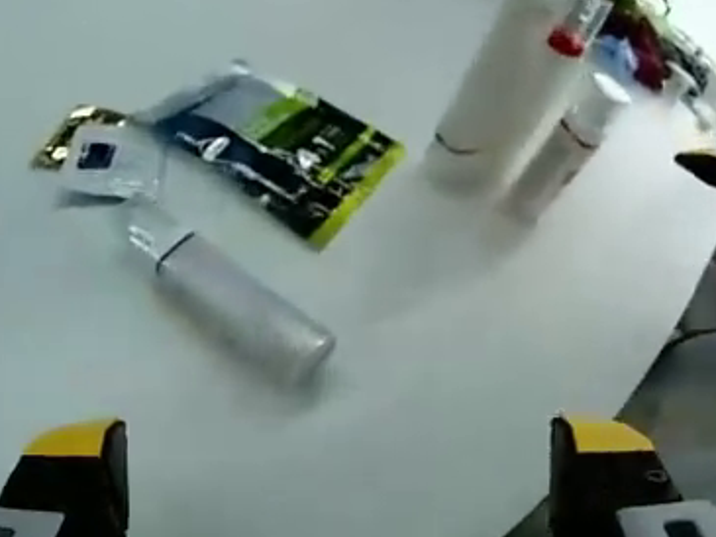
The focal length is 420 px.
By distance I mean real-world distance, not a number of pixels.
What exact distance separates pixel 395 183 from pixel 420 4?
0.40m

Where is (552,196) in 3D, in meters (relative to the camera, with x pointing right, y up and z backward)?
(0.139, 0.049, -0.269)

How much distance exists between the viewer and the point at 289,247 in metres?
0.22

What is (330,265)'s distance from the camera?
22.6 centimetres

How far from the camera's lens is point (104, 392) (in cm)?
15.4

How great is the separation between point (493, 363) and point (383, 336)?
0.220ft

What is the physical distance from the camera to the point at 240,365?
0.18 meters

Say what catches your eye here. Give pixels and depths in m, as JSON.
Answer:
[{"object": "silver bottle", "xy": [238, 298], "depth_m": 0.171}, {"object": "tall white tube", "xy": [507, 61], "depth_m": 0.204}, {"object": "small white bottle", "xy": [563, 146], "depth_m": 0.237}, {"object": "red collar", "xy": [567, 44], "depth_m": 0.214}]

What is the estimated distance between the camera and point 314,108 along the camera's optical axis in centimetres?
29.3

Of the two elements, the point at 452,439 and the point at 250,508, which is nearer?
the point at 250,508

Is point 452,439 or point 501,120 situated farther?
point 501,120

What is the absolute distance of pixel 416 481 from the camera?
0.18 meters

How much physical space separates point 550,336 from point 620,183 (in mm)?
265

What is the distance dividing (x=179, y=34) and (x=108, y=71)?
0.278ft

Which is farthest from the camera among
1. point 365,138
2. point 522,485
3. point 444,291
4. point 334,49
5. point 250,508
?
point 334,49

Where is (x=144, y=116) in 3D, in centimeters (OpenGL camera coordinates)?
(-14.5, 10.3, -24.3)

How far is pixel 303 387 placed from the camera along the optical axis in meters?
0.19

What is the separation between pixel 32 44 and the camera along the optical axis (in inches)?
10.14
